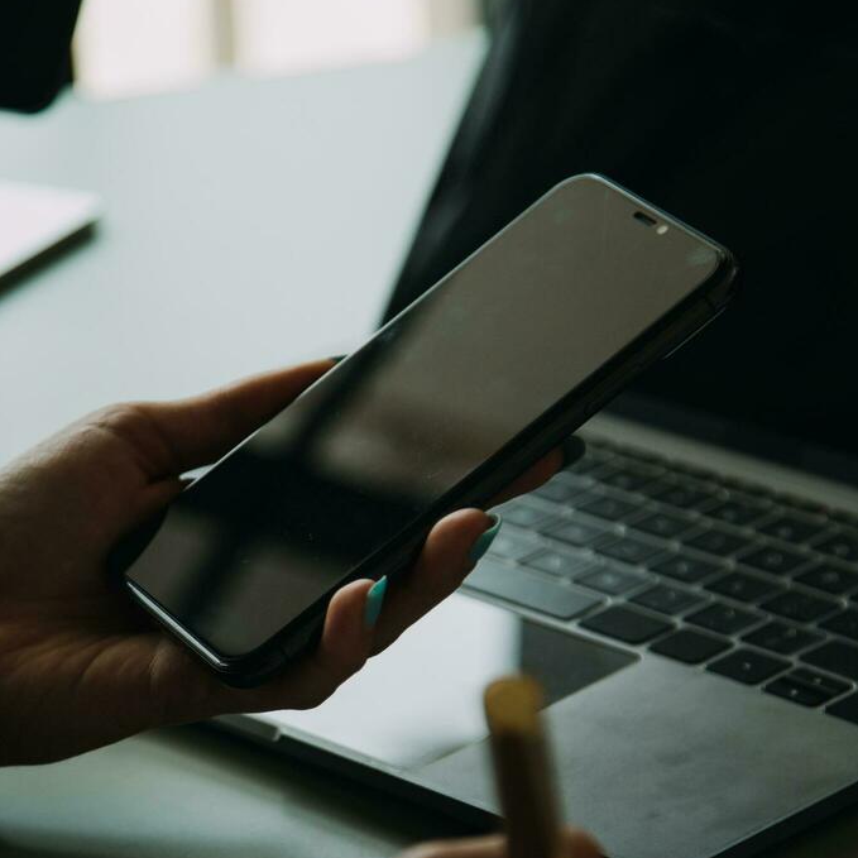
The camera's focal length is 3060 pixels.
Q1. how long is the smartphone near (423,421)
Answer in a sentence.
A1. The object referred to as the smartphone near (423,421) is roughly 147 mm long.

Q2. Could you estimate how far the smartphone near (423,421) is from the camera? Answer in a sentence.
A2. The distance from the camera to the smartphone near (423,421) comes out to 683 mm.

